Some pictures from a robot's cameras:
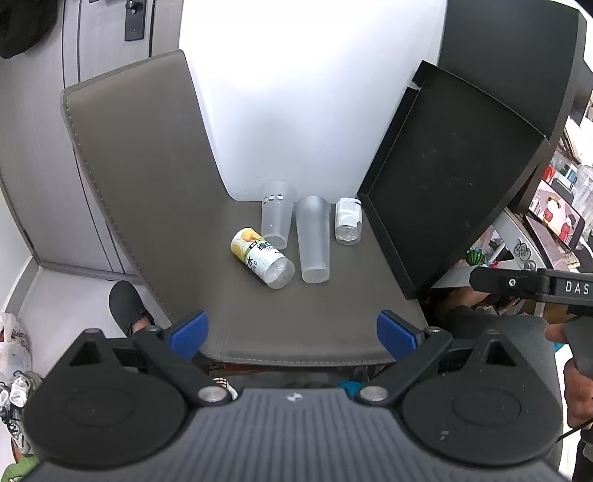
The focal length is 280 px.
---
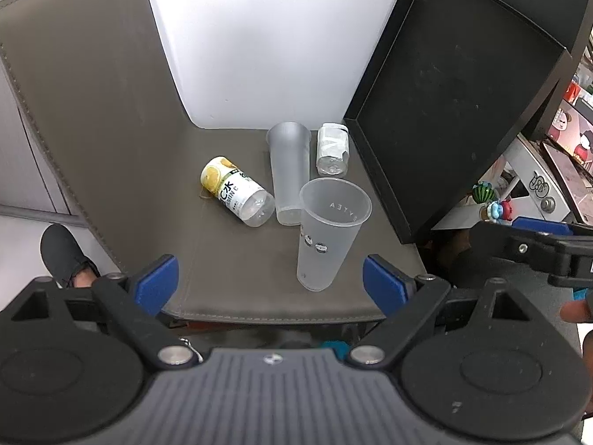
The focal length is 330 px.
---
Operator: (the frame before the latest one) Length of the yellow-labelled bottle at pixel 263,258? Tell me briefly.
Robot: Probably 0.134 m.
